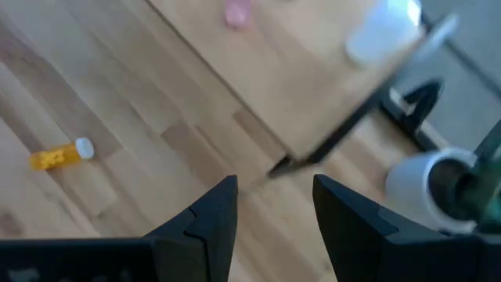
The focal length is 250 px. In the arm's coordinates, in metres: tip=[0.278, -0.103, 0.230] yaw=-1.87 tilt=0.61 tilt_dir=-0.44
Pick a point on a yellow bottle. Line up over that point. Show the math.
Yellow bottle: pixel (65, 155)
Where the gripper would land: (247, 198)
Offset right in the picture: about -0.230 m
Offset up in the picture: about 0.050 m
Picture right, in the arm's axes = (cos(yaw), sin(yaw)) = (cos(-1.87), sin(-1.87)) = (-0.295, -0.956)
Picture up, in the arm's axes = (-sin(yaw), cos(yaw)) = (0.956, -0.295)
Move = offset right * picture right + offset up * picture up = -0.230 * (-0.295, -0.956) + 0.050 * (0.956, -0.295) = (0.116, 0.205) m
Target = tip + move = (0.278, -0.103) + (0.116, 0.205) = (0.394, 0.102) m
Distance to move = sqrt(0.116^2 + 0.205^2) = 0.236 m
Lined up already (within 0.02 m)? 0.236 >= 0.02, so no
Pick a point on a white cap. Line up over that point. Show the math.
White cap: pixel (84, 146)
Where the gripper would land: (247, 198)
Offset right in the picture: about -0.205 m
Offset up in the picture: about 0.061 m
Picture right, in the arm's axes = (cos(yaw), sin(yaw)) = (cos(-1.87), sin(-1.87)) = (-0.295, -0.956)
Picture up, in the arm's axes = (-sin(yaw), cos(yaw)) = (0.956, -0.295)
Move = offset right * picture right + offset up * picture up = -0.205 * (-0.295, -0.956) + 0.061 * (0.956, -0.295) = (0.119, 0.178) m
Target = tip + move = (0.278, -0.103) + (0.119, 0.178) = (0.397, 0.075) m
Distance to move = sqrt(0.119^2 + 0.178^2) = 0.214 m
Lined up already (within 0.02 m)? 0.214 >= 0.02, so no
